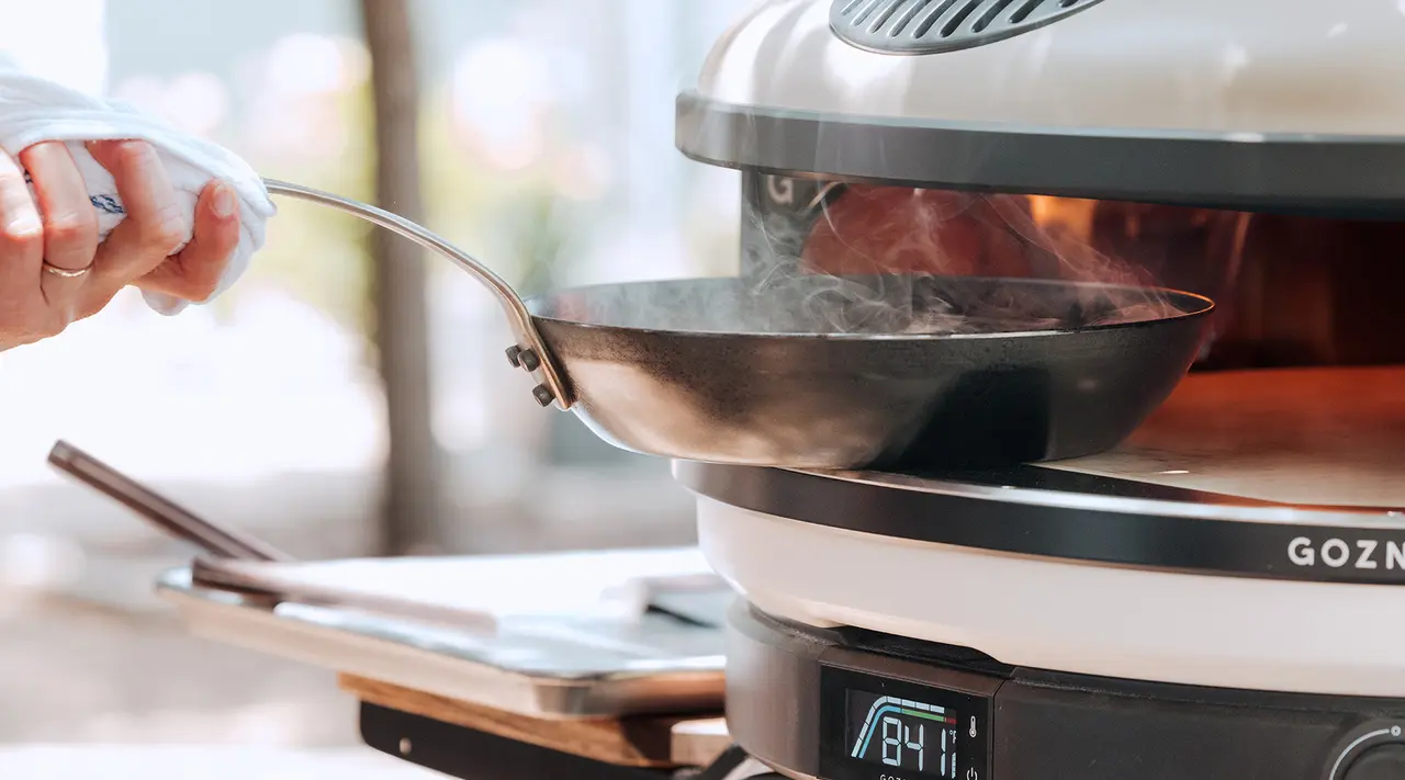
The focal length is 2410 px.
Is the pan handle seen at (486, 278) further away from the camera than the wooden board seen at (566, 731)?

nope

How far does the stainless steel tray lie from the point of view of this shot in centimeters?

approximately 103.7cm

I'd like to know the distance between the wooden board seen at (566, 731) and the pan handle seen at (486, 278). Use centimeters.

approximately 28.9cm

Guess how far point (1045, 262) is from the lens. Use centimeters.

approximately 104.5cm

